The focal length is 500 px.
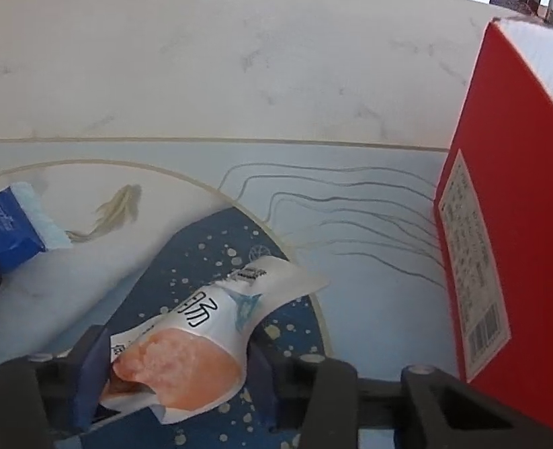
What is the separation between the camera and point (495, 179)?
187mm

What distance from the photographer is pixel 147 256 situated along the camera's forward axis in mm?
228

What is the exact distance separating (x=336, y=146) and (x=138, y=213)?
0.404 feet

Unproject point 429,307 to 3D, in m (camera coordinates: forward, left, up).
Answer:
(0.222, -0.072, -0.038)

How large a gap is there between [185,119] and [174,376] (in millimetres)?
199

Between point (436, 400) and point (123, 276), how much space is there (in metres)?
0.169

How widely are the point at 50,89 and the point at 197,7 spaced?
0.167 meters

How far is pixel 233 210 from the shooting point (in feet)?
0.828

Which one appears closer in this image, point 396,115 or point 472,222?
point 472,222

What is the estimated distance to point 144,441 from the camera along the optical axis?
0.168 m

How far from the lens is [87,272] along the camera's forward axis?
21.8cm

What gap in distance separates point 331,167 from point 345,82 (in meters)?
0.096

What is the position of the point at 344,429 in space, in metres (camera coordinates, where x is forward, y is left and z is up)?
(0.073, -0.011, -0.031)

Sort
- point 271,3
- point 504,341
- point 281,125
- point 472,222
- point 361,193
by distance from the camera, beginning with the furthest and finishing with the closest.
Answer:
point 271,3 → point 281,125 → point 361,193 → point 472,222 → point 504,341

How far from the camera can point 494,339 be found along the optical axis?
6.76 inches

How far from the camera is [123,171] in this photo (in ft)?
0.873

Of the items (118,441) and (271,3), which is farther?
(271,3)

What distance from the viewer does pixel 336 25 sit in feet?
1.343

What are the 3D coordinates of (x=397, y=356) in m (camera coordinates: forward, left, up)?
(0.204, -0.053, -0.055)

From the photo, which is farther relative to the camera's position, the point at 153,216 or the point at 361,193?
the point at 361,193

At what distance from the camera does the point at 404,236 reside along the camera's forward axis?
250 mm

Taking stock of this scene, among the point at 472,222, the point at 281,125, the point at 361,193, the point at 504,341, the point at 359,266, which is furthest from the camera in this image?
the point at 281,125

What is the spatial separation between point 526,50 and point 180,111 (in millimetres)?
208
